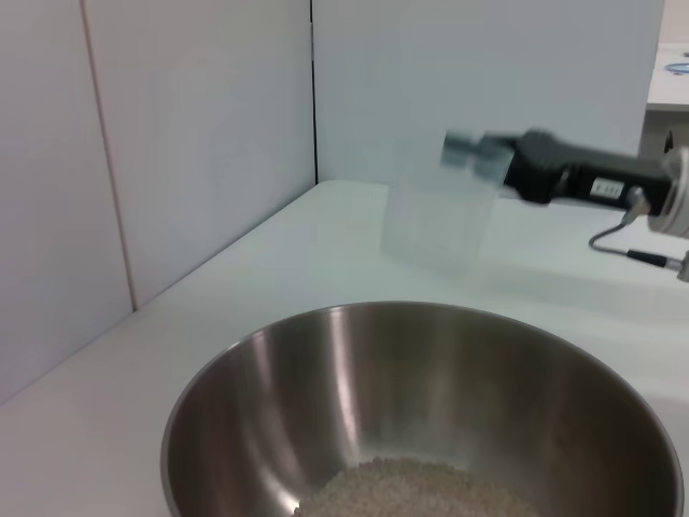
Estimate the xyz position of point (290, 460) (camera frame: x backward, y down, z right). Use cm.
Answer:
(-36.8, 11.2, -2.6)

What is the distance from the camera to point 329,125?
866mm

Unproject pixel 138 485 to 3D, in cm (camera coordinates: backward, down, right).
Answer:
(-38.3, 13.0, -11.5)

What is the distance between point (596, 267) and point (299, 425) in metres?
0.378

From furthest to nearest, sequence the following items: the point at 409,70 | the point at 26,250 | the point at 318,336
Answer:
the point at 409,70
the point at 26,250
the point at 318,336

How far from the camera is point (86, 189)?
1.626 ft

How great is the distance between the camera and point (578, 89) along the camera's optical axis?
740 millimetres

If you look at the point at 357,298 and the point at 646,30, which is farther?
the point at 646,30

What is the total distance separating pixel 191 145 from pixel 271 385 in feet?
1.039

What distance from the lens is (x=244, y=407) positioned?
13.89 inches

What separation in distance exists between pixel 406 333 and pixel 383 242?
304mm

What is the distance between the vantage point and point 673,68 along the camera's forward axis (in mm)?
1837

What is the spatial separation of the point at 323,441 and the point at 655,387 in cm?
24.0

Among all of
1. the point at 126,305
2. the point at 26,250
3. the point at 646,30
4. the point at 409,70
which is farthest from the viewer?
the point at 409,70

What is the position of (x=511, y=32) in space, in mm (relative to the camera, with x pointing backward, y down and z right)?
(-741, -256, 196)

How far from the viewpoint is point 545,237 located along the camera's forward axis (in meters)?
0.698

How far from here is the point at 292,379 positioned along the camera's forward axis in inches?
14.82

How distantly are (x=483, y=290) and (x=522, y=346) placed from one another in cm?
22.2

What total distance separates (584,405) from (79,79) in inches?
15.61

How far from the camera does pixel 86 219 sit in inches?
19.68

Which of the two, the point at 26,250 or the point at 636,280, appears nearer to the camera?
the point at 26,250

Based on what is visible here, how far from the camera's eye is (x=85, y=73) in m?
0.479

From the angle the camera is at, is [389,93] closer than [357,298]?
No
